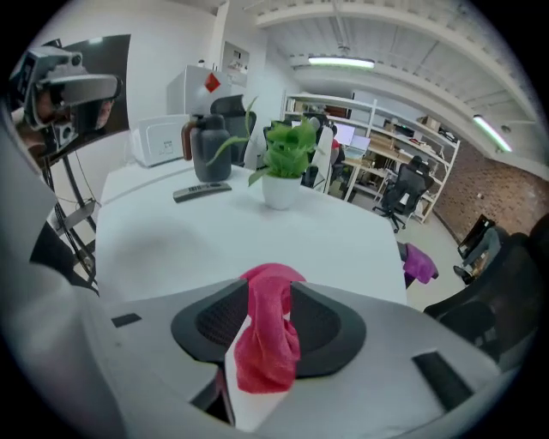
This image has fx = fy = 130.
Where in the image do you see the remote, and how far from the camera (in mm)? (202, 193), 338 millimetres
